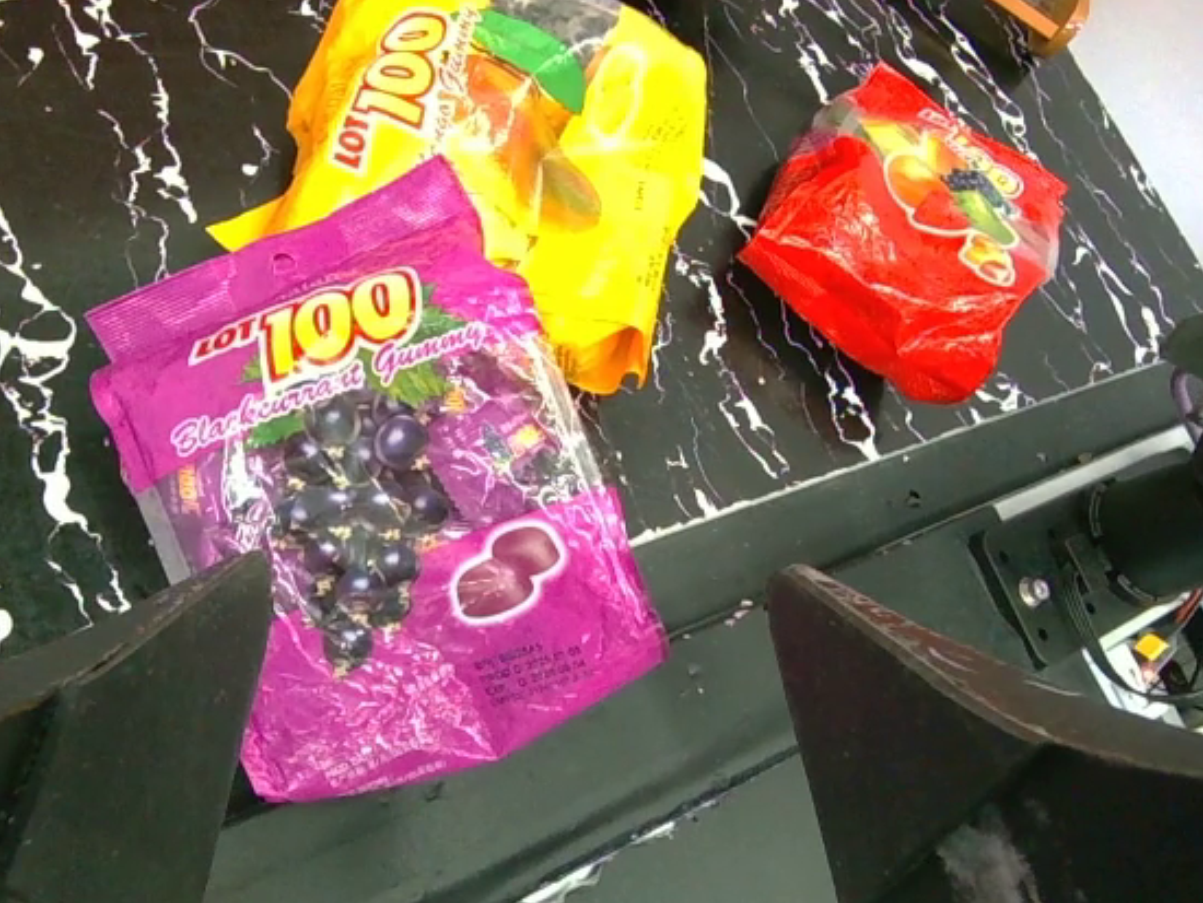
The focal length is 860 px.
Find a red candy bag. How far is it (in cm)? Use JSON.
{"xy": [906, 235], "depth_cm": 39.7}
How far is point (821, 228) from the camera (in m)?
0.386
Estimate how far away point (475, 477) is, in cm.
25.0
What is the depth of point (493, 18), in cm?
29.9
